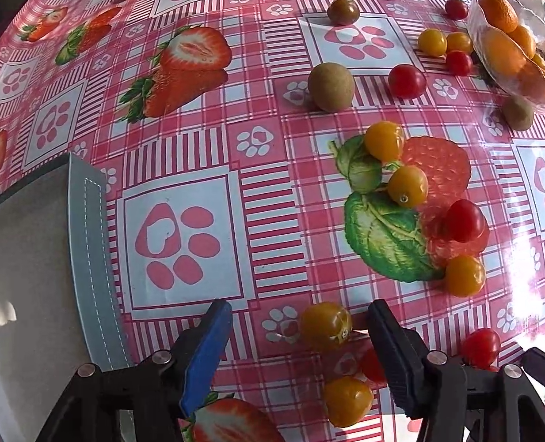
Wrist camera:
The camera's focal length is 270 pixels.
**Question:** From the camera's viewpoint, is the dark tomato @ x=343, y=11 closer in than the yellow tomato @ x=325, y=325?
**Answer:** no

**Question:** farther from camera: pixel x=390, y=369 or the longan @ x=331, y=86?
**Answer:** the longan @ x=331, y=86

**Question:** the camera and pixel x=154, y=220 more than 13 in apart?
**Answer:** no

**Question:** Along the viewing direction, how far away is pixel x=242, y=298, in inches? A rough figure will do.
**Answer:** 5 in, roughly.

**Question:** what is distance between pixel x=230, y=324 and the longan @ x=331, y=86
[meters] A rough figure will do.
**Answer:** It comes to 0.12 m.

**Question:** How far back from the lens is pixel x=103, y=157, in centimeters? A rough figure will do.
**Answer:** 15 cm or so.

